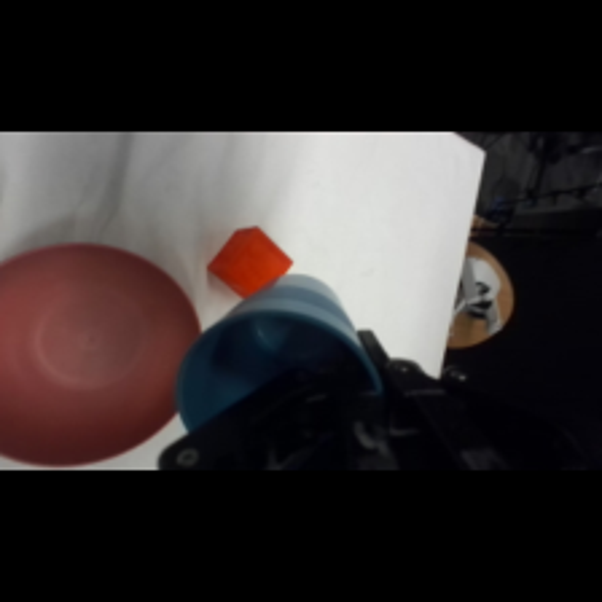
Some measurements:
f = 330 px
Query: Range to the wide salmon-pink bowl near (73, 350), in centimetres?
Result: 29.4 cm
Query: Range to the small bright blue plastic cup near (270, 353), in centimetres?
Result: 18.9 cm
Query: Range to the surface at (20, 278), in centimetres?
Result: 24.5 cm
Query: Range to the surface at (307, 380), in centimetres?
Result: 11.1 cm
